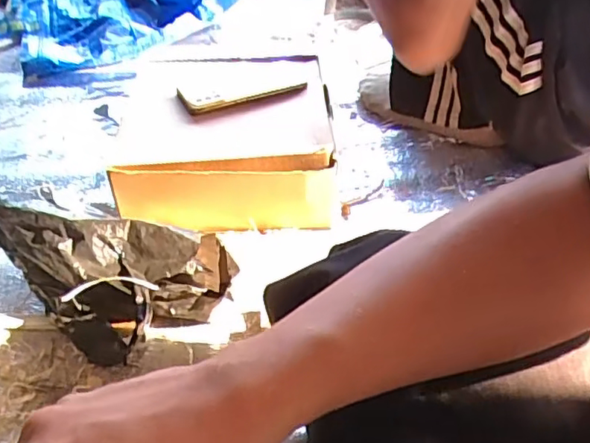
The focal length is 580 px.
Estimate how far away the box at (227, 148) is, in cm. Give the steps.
Edges: (108, 151), (335, 151)
Physical size ~ 29.1 cm
Size in the image = 335 - 108 = 227 px
Depth = focal length * physical size / size in the image = 580 * 29.1 / 227 = 74.4 cm
